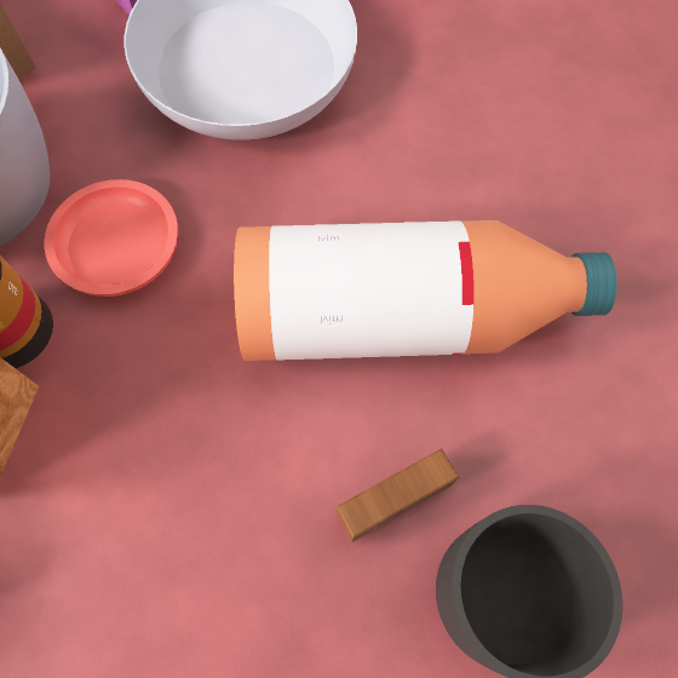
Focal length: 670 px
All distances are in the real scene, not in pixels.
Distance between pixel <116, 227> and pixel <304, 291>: 136 mm
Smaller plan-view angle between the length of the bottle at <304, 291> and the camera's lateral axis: 2°
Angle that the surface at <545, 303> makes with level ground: 54°
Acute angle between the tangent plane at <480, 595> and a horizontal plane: 0°
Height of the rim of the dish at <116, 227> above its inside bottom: 8 mm
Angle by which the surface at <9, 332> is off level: 90°
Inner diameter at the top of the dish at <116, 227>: 59 mm
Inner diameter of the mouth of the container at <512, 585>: 57 mm
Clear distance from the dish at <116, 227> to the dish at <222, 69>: 39 mm
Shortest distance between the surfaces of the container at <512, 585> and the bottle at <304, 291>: 72 mm
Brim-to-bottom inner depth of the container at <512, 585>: 43 mm
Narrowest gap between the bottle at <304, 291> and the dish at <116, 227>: 41 mm
